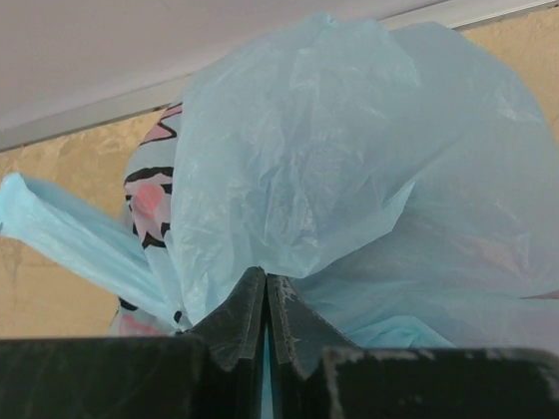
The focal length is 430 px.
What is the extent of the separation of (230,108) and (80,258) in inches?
3.43

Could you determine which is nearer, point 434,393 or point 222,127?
point 434,393

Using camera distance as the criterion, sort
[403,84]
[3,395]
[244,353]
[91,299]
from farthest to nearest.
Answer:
1. [91,299]
2. [403,84]
3. [244,353]
4. [3,395]

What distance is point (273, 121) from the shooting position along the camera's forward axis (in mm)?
163

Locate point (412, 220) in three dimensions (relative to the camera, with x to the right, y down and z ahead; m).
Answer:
(0.051, 0.004, 0.169)

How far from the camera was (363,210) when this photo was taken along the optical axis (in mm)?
161

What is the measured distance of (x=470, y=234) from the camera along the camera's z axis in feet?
0.56

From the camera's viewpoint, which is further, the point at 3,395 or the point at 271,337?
the point at 271,337

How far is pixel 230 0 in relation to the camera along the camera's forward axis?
11.10 inches

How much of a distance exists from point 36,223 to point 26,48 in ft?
0.71

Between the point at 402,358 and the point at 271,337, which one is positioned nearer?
the point at 402,358

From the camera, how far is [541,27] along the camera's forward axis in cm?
25.0

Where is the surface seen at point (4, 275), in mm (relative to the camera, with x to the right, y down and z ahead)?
(-257, 62, 398)

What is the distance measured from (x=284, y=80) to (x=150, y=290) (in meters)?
0.10

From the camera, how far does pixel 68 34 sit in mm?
308

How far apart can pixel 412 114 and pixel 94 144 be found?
30.3 cm

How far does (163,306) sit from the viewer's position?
0.568 ft

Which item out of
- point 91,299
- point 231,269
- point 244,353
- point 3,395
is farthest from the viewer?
point 91,299

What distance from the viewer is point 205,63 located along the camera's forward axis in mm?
350

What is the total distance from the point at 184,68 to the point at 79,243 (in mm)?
221

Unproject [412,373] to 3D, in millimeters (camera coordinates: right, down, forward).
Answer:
(10, 12, 32)

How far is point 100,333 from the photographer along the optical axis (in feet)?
1.11

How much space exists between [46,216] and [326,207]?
0.371 feet
